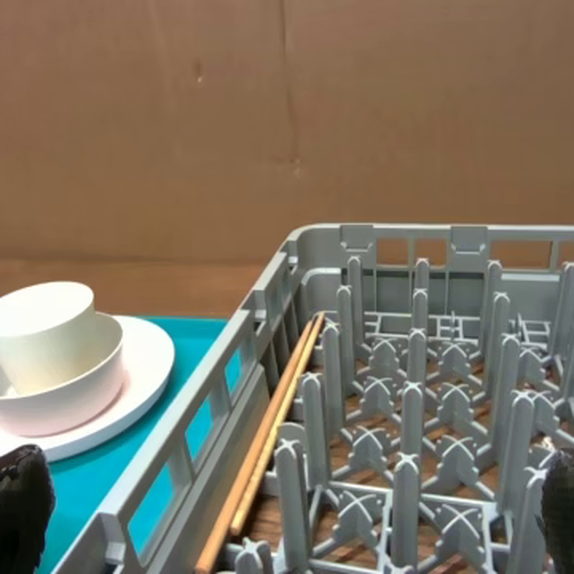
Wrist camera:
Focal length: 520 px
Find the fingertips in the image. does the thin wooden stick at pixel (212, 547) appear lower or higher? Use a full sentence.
The thin wooden stick at pixel (212, 547) is lower in the image.
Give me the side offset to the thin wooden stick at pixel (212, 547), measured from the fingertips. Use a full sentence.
Centering the tool tip on the thin wooden stick at pixel (212, 547) calls for a sideways translation of 4.2 cm left.
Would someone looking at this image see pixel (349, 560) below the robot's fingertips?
Yes.
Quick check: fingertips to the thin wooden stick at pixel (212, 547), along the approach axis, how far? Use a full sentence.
Projected onto the approach axis, the distance from the fingertips to the thin wooden stick at pixel (212, 547) comes to 10.8 cm.
